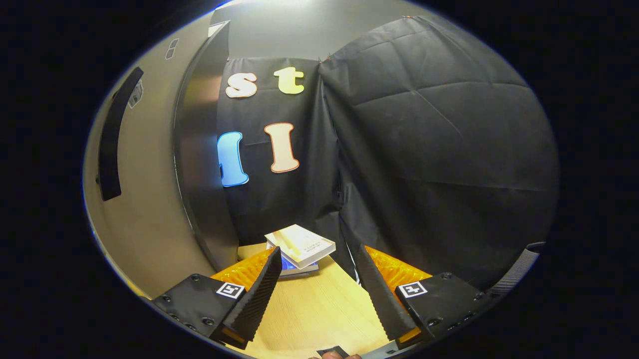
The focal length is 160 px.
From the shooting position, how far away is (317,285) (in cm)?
45.1

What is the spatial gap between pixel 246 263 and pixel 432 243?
67.2cm

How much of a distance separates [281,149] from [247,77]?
23.41 inches

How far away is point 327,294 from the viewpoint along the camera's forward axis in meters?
0.399

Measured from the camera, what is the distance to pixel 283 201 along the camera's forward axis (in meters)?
0.896

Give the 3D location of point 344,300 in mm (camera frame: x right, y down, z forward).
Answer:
(74, 416, 363)

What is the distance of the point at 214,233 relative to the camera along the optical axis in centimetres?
33.3

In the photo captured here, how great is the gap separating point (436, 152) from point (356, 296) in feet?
1.957

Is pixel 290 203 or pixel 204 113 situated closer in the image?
pixel 204 113

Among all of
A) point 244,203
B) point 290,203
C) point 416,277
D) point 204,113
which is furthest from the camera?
point 290,203

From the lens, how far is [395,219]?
653mm

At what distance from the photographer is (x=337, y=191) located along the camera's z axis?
976mm

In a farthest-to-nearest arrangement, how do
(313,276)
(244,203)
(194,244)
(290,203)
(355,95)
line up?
(290,203), (244,203), (355,95), (313,276), (194,244)

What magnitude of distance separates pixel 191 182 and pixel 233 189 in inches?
19.88

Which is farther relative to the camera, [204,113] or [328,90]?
[328,90]

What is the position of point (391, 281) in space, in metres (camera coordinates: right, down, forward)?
(0.046, 0.072, 0.076)

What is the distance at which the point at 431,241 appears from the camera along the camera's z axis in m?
0.490

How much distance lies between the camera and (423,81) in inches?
14.44

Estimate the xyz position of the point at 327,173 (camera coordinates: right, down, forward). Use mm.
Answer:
(40, -66, 946)

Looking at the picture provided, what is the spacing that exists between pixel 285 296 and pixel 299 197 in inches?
25.71

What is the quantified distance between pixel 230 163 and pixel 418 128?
822 millimetres

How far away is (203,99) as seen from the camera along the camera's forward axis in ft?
0.986

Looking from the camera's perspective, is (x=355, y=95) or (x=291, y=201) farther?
(x=291, y=201)
